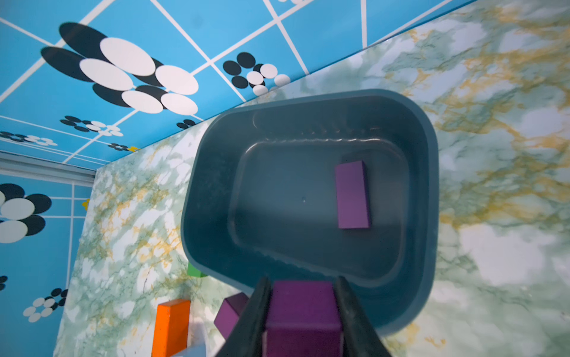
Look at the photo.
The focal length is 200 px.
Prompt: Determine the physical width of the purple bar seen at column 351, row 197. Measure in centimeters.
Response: 2.7

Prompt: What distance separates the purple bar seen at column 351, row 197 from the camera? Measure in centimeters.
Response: 19.0

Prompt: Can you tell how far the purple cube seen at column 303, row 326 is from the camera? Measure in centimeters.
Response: 6.9

